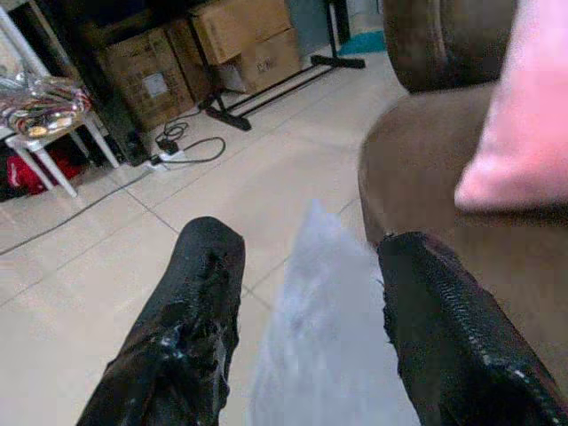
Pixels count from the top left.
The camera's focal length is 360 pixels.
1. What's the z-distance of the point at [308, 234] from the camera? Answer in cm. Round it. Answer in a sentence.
The point at [308, 234] is at a depth of 37cm.
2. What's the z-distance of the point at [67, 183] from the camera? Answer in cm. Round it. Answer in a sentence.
The point at [67, 183] is at a depth of 137cm.
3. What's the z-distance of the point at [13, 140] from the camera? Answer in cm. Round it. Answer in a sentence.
The point at [13, 140] is at a depth of 134cm.
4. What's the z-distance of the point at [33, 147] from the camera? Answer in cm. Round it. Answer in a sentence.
The point at [33, 147] is at a depth of 126cm.
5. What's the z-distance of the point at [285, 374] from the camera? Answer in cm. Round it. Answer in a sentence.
The point at [285, 374] is at a depth of 31cm.
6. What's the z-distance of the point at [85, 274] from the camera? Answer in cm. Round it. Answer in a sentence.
The point at [85, 274] is at a depth of 100cm.
